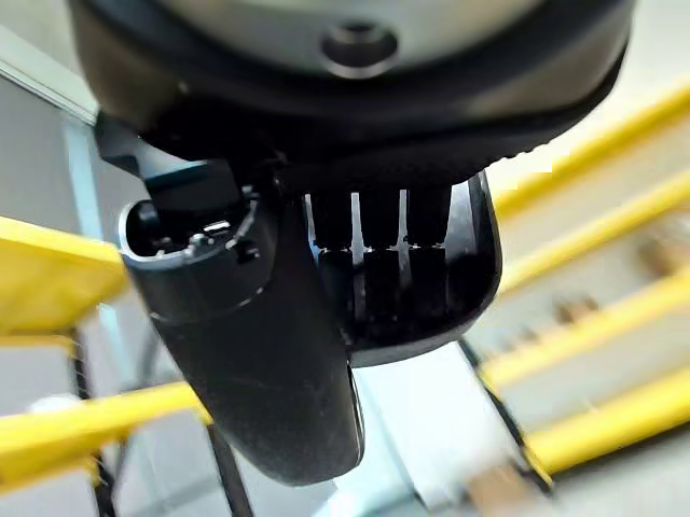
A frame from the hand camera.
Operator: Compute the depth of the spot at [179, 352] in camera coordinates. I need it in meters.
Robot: About 0.065 m.
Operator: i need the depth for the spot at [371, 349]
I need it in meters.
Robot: About 0.091 m.
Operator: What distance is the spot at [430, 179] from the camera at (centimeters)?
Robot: About 6.4 cm.
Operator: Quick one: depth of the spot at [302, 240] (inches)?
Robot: About 2.5 in.
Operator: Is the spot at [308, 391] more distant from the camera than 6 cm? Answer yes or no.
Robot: Yes.
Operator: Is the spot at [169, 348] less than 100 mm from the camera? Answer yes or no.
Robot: Yes.
